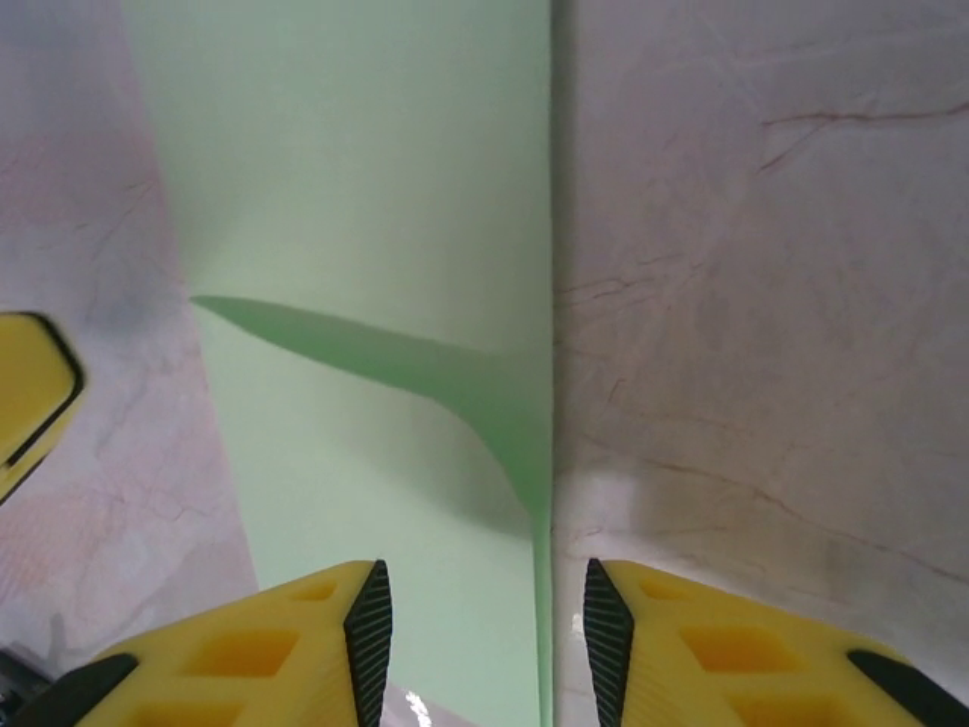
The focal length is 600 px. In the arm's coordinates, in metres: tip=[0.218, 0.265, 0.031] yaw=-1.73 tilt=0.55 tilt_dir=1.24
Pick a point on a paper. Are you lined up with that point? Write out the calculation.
Paper: at (355, 147)
Going straight down, the gripper lands at: (546, 518)
Gap right in the picture ≈ -0.038 m
Gap up in the picture ≈ 0.064 m
Picture right, in the arm's axes = (cos(yaw), sin(yaw)) = (cos(-1.73), sin(-1.73)) = (-0.159, -0.987)
Picture up, in the arm's axes = (-sin(yaw), cos(yaw)) = (0.987, -0.159)
Move = gap right × picture right + gap up × picture up = -0.038 × (-0.159, -0.987) + 0.064 × (0.987, -0.159) = (0.069, 0.027) m
Target = tip + move = (0.218, 0.265) + (0.069, 0.027) = (0.287, 0.292) m
Distance to move = √(0.069² + 0.027²) = 0.074 m
Lined up (within 0.02 m)? 0.074 ≥ 0.02, so no
